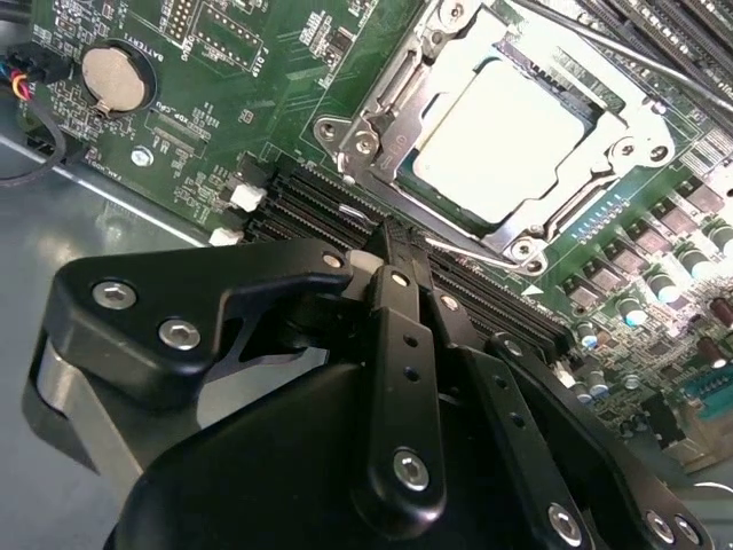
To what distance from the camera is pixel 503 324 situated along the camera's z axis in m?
0.19

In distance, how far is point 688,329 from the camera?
188 mm

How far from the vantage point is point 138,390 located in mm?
67

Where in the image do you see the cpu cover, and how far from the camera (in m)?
(624, 156), 0.142 m

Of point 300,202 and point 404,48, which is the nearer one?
point 404,48

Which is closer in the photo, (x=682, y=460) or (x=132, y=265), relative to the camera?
(x=132, y=265)

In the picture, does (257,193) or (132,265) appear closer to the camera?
(132,265)

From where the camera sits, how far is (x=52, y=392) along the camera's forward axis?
0.07 m

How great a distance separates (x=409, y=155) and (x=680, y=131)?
86 mm

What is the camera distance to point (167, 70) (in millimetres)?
146

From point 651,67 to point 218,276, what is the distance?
0.14 meters

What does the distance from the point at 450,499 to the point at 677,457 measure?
18.7cm

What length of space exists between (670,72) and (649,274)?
0.249 feet

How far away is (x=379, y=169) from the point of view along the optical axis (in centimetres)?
15.2

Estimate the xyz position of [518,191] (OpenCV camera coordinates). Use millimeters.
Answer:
(52, -27, 152)

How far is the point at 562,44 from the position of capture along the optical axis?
130 millimetres

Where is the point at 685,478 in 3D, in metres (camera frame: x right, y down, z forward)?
(0.141, 0.090, 0.197)

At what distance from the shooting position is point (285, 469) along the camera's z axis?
6.2 cm
